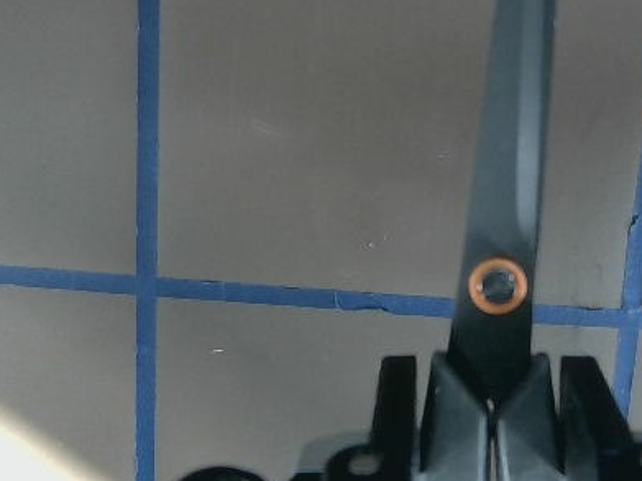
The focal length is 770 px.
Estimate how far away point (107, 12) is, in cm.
34.7
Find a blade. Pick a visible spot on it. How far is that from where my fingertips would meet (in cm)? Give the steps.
Where the fingertips would meet: at (491, 397), depth ≈ 15.9 cm
Blade: at (491, 332), depth ≈ 14.0 cm
Forward = object depth - fingertip depth = 14.0 - 15.9 = -1.9 cm
Right of the fingertips ≈ -0.1 cm
Down from the fingertips ≈ -1.7 cm
Distance = √(forward² + right² + down²) = √((-1.9)² + (-0.1)² + (-1.7)²) = 2.6 cm
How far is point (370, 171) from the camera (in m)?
0.36
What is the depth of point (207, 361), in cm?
38.2
